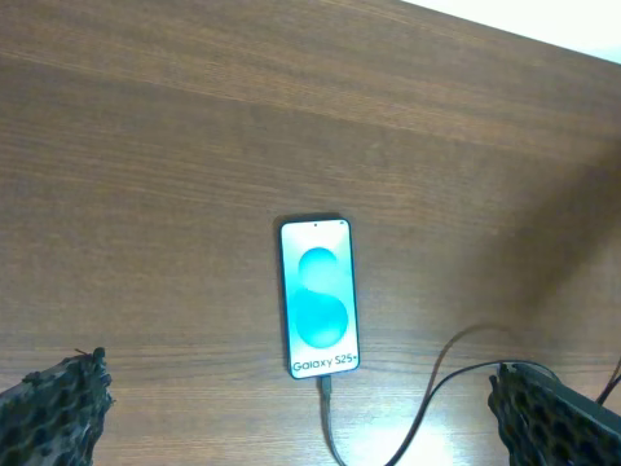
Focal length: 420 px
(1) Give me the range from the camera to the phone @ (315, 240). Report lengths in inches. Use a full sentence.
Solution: From the lens, the phone is about 16.8 inches away.
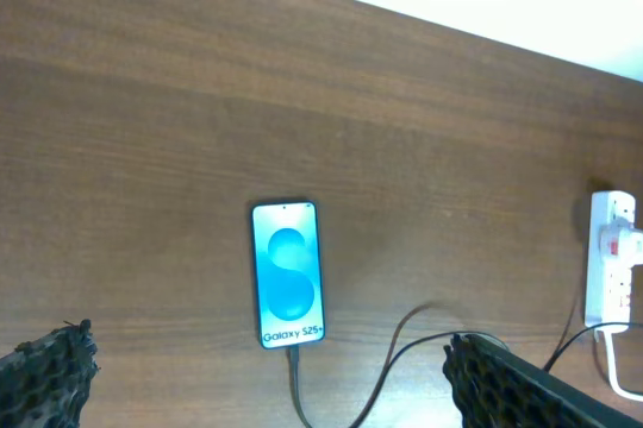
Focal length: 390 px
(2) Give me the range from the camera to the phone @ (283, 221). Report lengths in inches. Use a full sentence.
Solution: From the lens, the phone is about 16.9 inches away.
